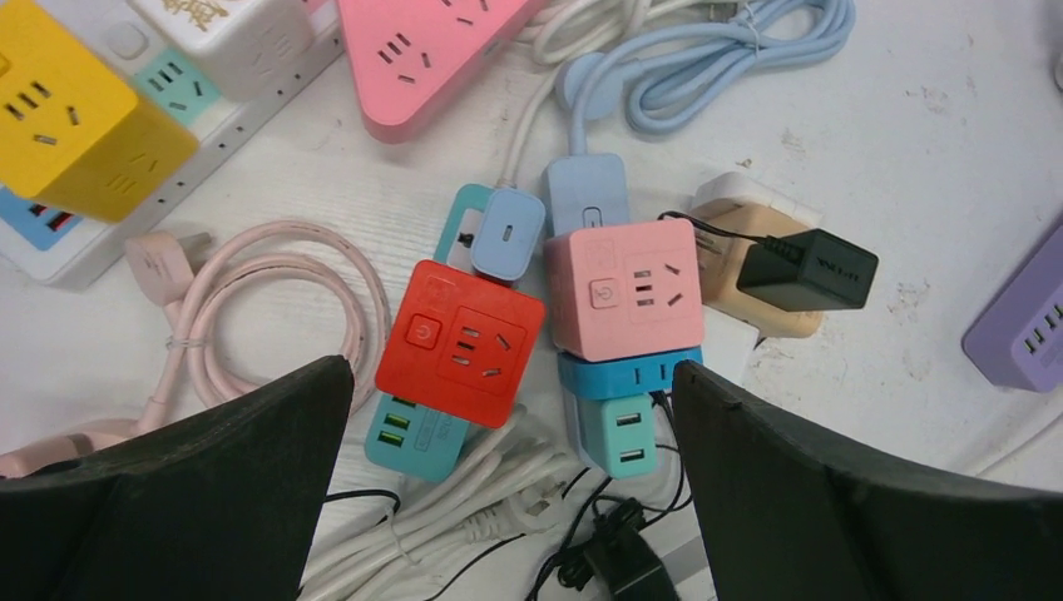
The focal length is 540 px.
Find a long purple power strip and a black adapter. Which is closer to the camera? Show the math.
Long purple power strip: pixel (1013, 341), depth: about 34.9 cm
Black adapter: pixel (806, 269), depth: about 22.5 cm
Compare the depths: 22.5 < 34.9
Closer to the camera: black adapter
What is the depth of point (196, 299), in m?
0.27
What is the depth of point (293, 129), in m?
0.31
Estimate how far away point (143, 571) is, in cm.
7.1
